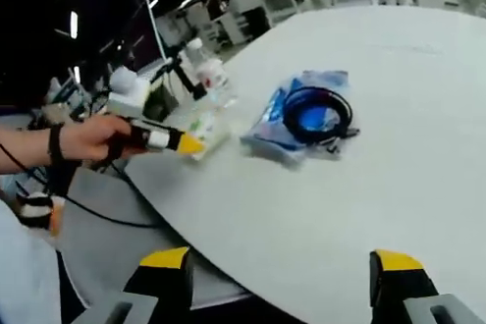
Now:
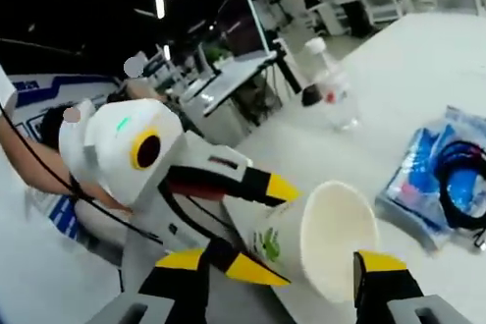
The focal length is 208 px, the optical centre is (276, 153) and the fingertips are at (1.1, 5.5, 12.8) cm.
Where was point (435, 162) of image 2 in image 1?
[283, 104]
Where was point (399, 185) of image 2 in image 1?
[259, 126]
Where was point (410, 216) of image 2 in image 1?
[269, 144]
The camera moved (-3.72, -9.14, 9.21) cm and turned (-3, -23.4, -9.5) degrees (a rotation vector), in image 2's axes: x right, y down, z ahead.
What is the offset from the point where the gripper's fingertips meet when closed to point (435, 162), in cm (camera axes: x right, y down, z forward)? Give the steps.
In image 1: (283, 104)
Lens distortion: significant, but it mostly cancels in the depth
Corrected for the turn = (283, 104) rotated by (3, 23.4, 9.5) degrees = (385, 96)
Shift in y = 96 - 162 = -66 px
Pixels from centre = 96 - 153 = -57 px
Depth = (focal length × move down - pixels from centre × move ahead) / shift = (208 × (-9.14) - (-57) × 9.21) / (-66) = (-1901.12 - (-524.97)) / (-66) = -1376.15 / (-66) = 20.9 cm
Right of the camera ≈ 20.4 cm
Down from the camera ≈ 1.1 cm
From the fingertips = (right, down, depth) - fingertips = (20.4, 1.1, 20.9) - (1.1, 5.5, 12.8) = (19.3, -4.4, 8.1) cm
Between the fingers? no
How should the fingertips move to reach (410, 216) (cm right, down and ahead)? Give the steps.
In image 1: (269, 144)
Lens distortion: too large to triangulate
Depth ≈ 18.7 cm
Right of the camera ≈ 14.8 cm
Down from the camera ≈ 6.9 cm
From the fingertips = (right, down, depth) - fingertips = (14.8, 6.9, 18.7) - (1.1, 5.5, 12.8) = (13.7, 1.4, 5.9) cm
Between the fingers? no
